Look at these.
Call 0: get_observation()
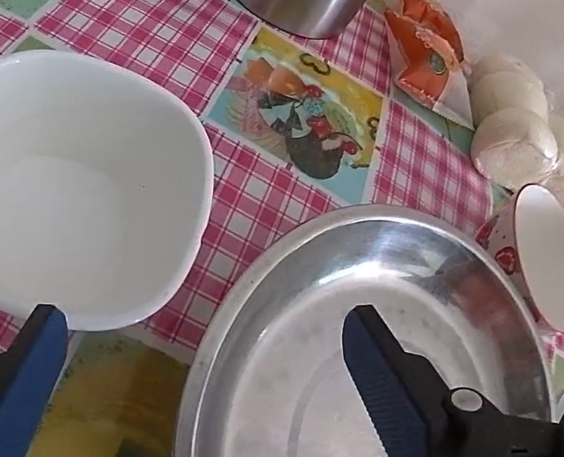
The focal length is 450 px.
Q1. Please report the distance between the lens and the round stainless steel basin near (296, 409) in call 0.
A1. 20.1 centimetres

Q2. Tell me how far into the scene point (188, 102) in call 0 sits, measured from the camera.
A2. 25.4 centimetres

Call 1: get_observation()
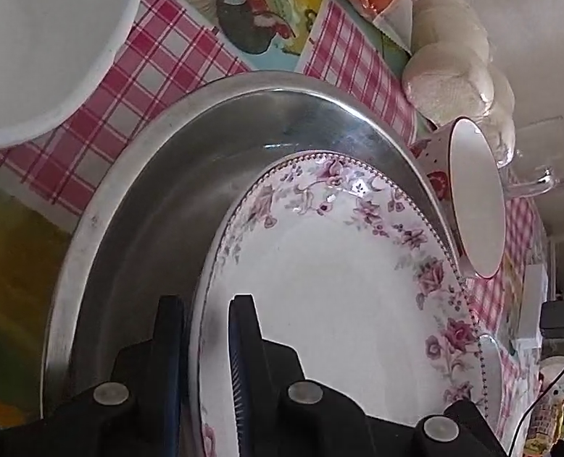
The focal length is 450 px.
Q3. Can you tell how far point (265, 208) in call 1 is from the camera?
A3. 14.9 centimetres

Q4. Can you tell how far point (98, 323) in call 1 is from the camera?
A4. 11.3 centimetres

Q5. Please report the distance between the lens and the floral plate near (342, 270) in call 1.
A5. 19.2 centimetres

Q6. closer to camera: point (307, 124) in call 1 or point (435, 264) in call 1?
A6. point (307, 124) in call 1

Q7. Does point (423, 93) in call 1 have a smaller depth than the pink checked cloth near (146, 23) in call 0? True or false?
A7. false

